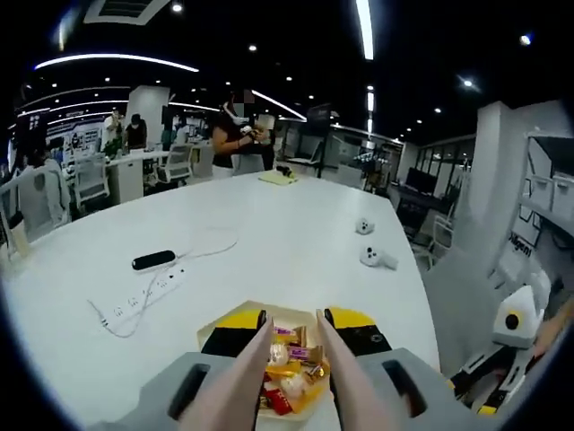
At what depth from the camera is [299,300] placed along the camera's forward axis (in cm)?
37.1

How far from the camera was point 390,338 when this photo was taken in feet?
0.940

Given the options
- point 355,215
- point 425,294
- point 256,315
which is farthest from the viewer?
point 355,215

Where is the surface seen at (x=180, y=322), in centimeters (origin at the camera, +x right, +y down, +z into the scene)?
(-19.1, 17.6, 25.2)

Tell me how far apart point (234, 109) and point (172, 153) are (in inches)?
58.28

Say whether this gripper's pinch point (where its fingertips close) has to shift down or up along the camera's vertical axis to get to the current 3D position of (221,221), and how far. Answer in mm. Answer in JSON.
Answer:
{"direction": "up", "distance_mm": 48}

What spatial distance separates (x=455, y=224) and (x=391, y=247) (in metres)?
2.235

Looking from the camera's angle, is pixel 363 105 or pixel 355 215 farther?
pixel 363 105

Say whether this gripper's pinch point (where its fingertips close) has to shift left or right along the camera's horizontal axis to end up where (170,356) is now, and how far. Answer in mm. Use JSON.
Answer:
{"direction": "left", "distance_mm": 180}

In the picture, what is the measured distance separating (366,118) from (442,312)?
6002mm

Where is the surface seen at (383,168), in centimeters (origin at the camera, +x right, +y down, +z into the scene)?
(253.2, -143.9, 467.0)

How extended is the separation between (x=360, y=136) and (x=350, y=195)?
466.9 cm

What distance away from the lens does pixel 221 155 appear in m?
1.416

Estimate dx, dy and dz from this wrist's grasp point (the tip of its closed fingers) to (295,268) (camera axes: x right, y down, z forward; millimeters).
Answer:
(13, 72, 347)

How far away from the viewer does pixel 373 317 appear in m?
0.342

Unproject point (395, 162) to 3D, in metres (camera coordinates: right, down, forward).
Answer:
(3.216, -1.801, 5.027)

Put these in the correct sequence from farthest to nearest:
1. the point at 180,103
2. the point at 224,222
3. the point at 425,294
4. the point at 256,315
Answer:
the point at 180,103 > the point at 224,222 > the point at 425,294 > the point at 256,315

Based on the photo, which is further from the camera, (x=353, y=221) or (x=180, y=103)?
(x=180, y=103)

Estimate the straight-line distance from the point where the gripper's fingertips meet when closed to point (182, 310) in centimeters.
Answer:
27.5

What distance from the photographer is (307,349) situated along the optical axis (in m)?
0.239

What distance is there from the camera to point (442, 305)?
0.345 meters

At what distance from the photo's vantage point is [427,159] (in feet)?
15.835

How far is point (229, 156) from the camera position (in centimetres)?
140.4

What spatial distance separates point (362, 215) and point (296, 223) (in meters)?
0.446

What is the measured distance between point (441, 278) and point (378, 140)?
576.5 cm

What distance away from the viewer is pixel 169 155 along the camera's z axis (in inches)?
85.24
